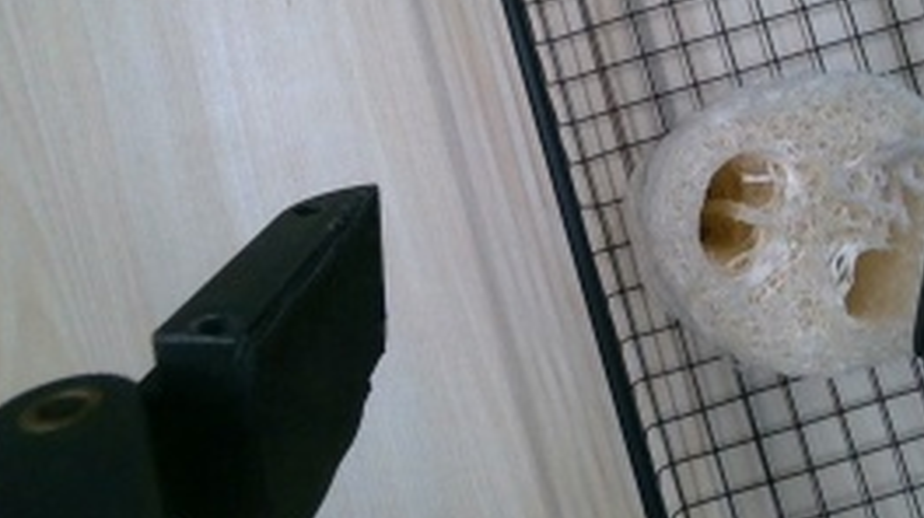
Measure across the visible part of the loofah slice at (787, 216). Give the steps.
True span ≈ 5.9 cm
Edge pixels: (740, 360), (836, 71)
Apparent span = sqrt((836 - 740)^2 + (360 - 71)^2) = 305 px
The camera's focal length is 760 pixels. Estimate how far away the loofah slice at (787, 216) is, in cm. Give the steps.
Distance from the camera = focal length * true span / apparent span = 760 * 5.9 / 305 = 14.7 cm
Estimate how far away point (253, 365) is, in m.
0.065
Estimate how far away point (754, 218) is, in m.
0.151
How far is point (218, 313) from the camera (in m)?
0.067
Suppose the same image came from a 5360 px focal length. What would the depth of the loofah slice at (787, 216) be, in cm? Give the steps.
Distance from the camera = focal length * true span / apparent span = 5360 * 5.9 / 305 = 103.7 cm
